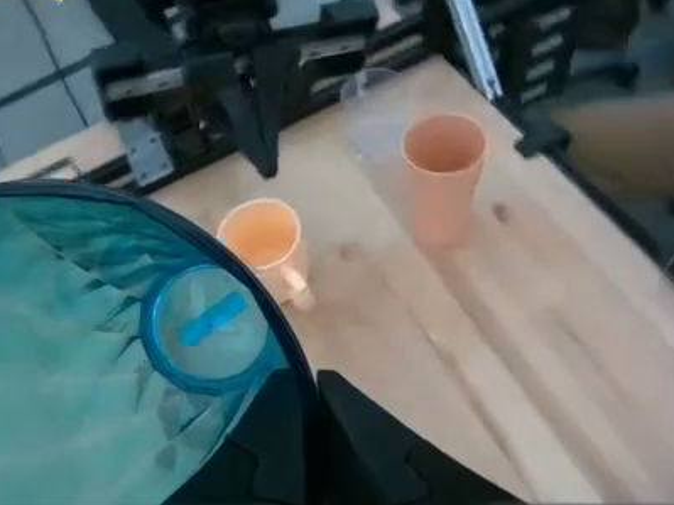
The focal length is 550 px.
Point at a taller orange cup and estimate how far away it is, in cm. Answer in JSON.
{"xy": [443, 137], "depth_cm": 53.3}
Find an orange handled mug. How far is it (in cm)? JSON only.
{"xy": [259, 232], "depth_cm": 59.0}
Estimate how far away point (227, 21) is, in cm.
34.1
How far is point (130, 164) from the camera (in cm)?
75.9
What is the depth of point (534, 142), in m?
0.639
